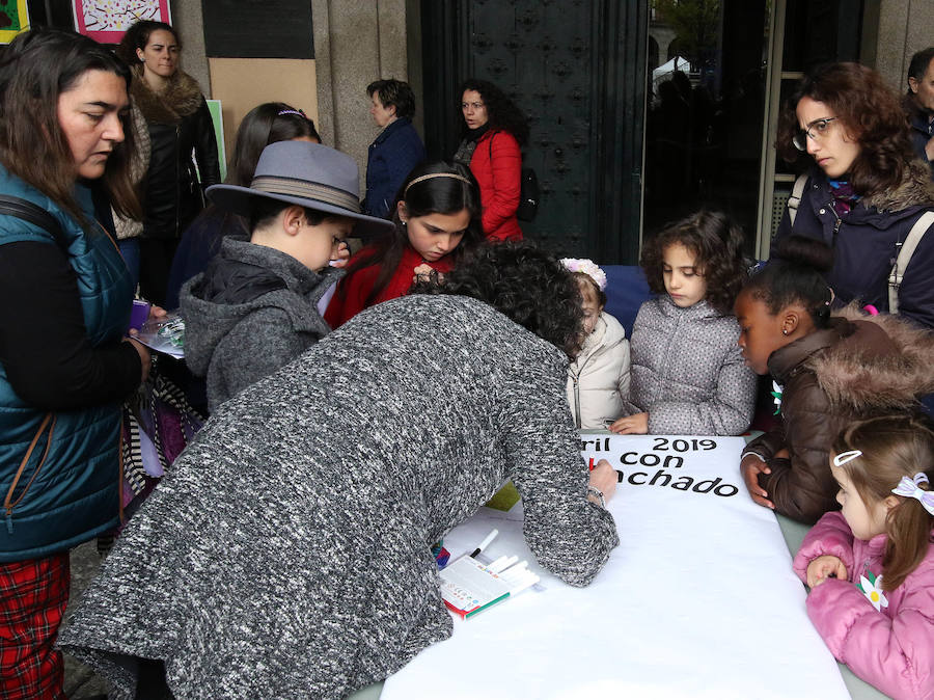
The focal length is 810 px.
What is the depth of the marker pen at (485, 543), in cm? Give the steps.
Opposite edges: (498, 529), (472, 558)
True span parallel to the image plane ≈ 8.4 cm
Span in the image = sqrt((498 - 472)^2 + (558 - 529)^2) = 39 px
Depth = focal length * true span / span in the image = 810 * 8.4 / 39 = 174.5 cm
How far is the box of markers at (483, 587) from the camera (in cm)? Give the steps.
Opposite edges: (443, 601), (526, 561)
True span parallel to the image plane ≈ 18.3 cm
Span in the image = sqrt((526 - 443)^2 + (601 - 561)^2) = 92 px
Depth = focal length * true span / span in the image = 810 * 18.3 / 92 = 161.1 cm
